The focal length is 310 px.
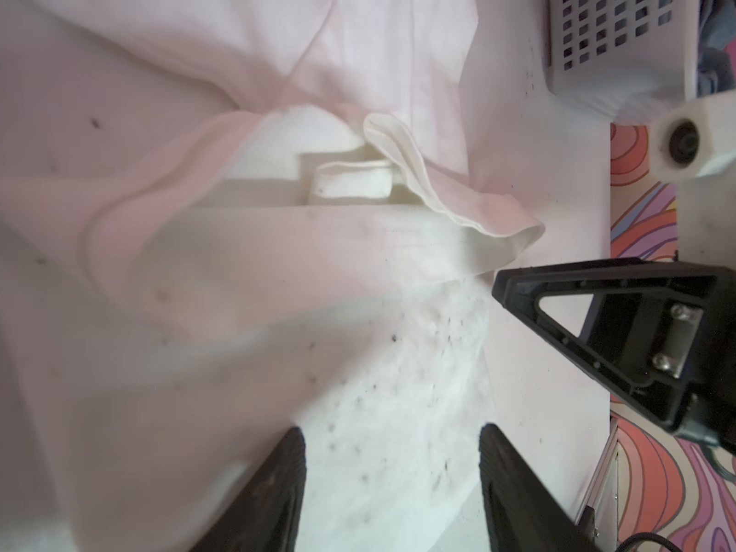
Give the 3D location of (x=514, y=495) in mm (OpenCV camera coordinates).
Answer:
(33, 46, 68)

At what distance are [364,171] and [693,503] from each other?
79.9 cm

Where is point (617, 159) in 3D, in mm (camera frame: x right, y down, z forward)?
(439, -192, 510)

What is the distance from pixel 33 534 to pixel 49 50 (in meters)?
0.102

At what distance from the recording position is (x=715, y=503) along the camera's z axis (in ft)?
1.574

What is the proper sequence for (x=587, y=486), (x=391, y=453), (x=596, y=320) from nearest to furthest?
(x=391, y=453) → (x=596, y=320) → (x=587, y=486)

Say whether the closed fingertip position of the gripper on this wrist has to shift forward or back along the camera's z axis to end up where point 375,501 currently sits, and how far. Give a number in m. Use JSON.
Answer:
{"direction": "forward", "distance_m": 0.027}

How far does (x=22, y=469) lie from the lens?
75 mm

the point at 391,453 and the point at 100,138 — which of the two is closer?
the point at 100,138

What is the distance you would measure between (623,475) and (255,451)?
2.584ft

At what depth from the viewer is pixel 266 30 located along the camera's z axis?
0.094 m

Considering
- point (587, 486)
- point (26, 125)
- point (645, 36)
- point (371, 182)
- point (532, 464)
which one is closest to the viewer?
point (26, 125)

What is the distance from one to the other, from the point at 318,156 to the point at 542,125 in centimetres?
27.9

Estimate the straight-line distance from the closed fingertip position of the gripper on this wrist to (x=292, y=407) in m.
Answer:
0.032

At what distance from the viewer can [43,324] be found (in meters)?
0.077

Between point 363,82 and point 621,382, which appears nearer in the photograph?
point 363,82

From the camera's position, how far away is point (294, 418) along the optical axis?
10.2cm

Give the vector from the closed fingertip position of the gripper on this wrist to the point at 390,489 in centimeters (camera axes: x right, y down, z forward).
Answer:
(0.4, 3.2, 3.2)

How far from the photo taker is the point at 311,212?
3.77 inches

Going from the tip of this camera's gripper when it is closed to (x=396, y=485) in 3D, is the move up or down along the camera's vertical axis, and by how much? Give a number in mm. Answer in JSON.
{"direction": "down", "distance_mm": 32}

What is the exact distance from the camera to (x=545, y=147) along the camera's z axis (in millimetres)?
289

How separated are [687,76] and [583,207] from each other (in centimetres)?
19.4

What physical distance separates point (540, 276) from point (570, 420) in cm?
34.1

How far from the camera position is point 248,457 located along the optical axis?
0.310 ft

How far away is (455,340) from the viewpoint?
0.517 feet

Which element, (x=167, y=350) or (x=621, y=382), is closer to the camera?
(x=167, y=350)

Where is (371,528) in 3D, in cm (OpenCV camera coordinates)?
(0.2, 9.1, 12.1)
